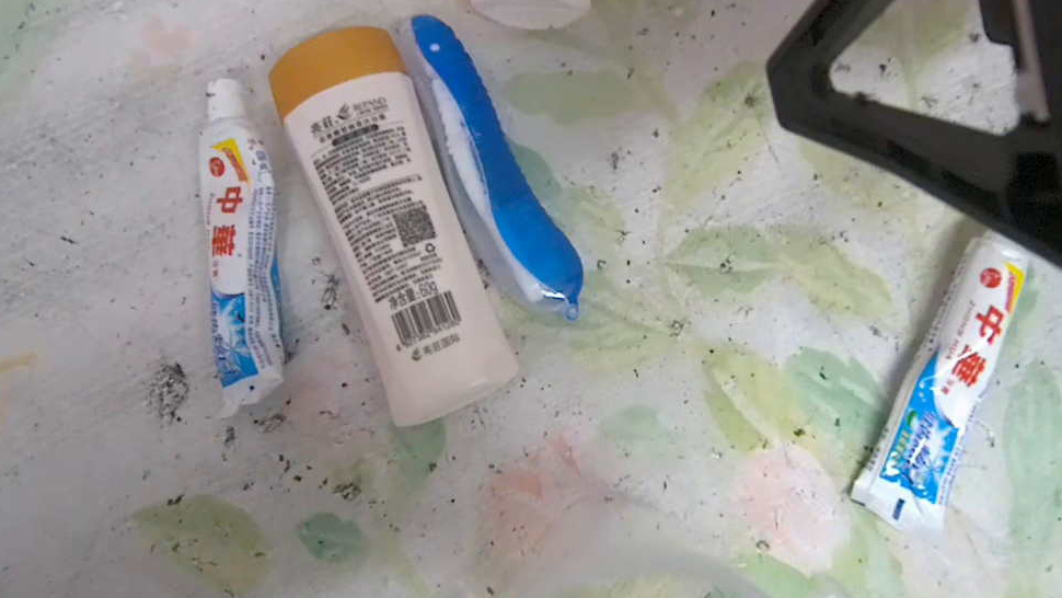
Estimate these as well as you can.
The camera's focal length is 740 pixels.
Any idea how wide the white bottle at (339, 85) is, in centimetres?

About 3.5 centimetres.

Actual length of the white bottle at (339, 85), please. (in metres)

Probably 0.120 metres.

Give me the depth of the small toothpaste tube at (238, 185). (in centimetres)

The small toothpaste tube at (238, 185) sits about 23.7 centimetres away.

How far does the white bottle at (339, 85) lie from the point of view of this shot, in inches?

It's roughly 9.1 inches from the lens.

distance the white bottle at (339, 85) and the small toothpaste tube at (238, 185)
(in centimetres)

The distance is about 4.6 centimetres.

